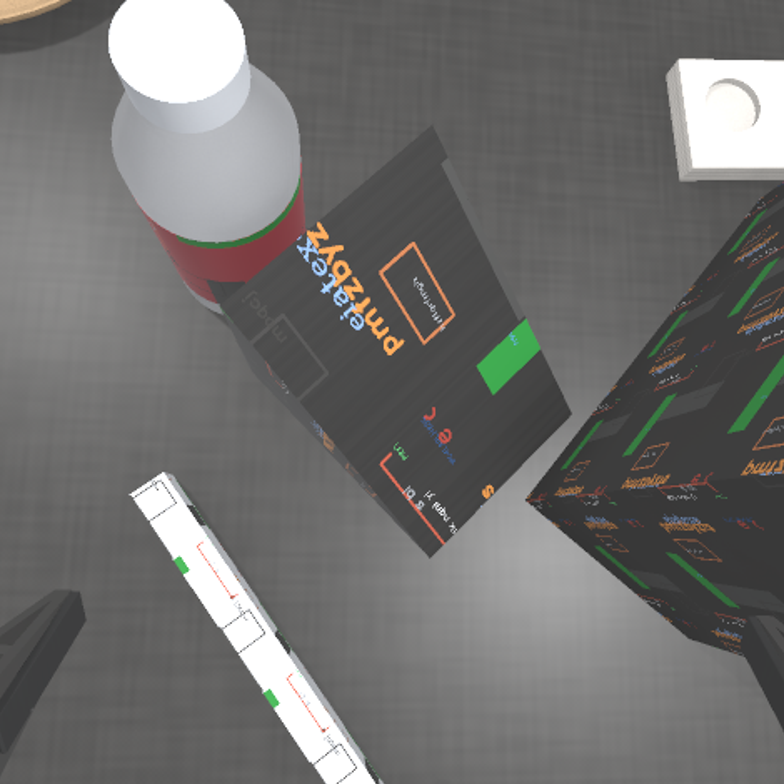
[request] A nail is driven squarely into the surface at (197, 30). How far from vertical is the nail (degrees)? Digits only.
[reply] 0
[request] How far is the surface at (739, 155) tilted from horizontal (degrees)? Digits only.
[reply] 0
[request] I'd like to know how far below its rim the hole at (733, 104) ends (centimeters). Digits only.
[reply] 0.4
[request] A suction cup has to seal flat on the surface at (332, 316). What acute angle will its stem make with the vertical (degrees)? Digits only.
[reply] 41
